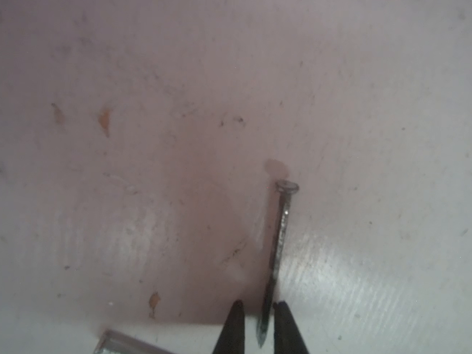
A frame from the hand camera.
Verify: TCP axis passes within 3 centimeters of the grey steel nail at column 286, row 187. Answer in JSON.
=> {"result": false}
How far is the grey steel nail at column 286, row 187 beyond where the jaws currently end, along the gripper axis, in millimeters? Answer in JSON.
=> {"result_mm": 13}
